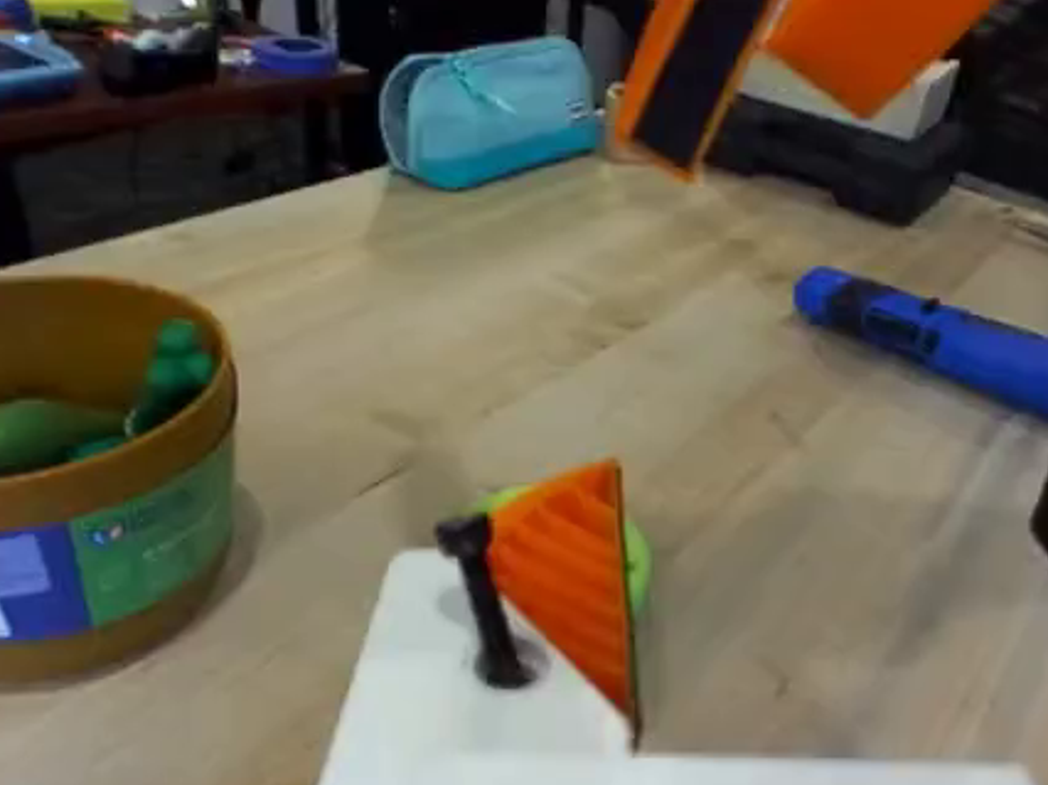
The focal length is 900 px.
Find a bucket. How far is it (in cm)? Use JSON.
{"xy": [35, 522], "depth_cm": 27.1}
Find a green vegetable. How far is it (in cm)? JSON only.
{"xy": [57, 431], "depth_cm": 34.2}
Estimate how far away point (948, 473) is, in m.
0.502
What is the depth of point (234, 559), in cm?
37.9
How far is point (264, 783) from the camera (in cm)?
29.9
